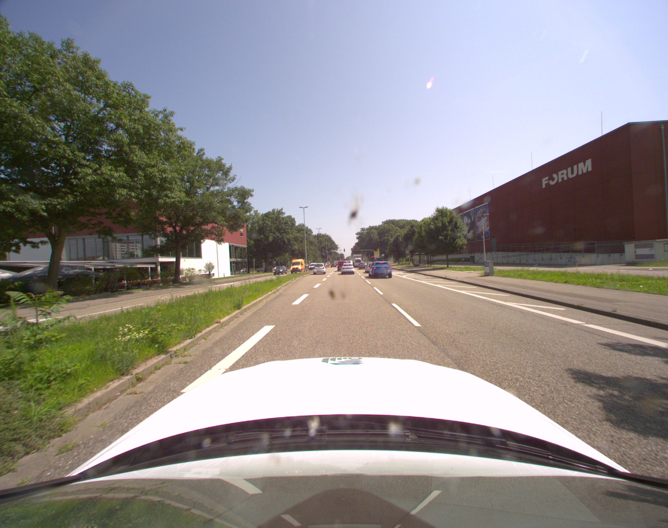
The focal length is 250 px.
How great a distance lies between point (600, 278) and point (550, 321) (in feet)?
28.0

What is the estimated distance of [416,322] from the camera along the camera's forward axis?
20.2ft

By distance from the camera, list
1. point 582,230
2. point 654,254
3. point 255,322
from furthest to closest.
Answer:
point 582,230 > point 654,254 > point 255,322

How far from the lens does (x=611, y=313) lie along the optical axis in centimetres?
644

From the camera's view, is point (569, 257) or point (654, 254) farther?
point (569, 257)

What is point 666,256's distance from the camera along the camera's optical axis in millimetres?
17746

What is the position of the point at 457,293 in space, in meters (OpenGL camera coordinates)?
(5.45, -1.37, -11.43)

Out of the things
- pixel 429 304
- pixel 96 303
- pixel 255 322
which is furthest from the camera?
pixel 96 303

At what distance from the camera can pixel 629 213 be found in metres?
22.0

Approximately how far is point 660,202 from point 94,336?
3681 centimetres

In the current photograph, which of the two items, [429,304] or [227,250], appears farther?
[227,250]

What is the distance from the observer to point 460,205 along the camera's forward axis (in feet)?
176

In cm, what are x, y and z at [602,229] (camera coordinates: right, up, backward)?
(2572, 323, -2441)

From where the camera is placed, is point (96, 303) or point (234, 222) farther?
point (234, 222)

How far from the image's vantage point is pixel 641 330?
200 inches

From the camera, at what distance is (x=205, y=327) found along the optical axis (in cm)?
546

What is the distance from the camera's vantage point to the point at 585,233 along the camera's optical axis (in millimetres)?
26153

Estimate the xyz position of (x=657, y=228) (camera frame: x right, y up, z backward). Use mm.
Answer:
(27525, 2914, -21606)

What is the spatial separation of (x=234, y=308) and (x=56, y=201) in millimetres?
14126

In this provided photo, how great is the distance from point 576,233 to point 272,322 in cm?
3483

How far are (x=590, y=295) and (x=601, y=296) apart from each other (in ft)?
1.41

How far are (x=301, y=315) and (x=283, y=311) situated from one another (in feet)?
3.23

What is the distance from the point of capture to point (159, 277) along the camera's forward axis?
29963mm
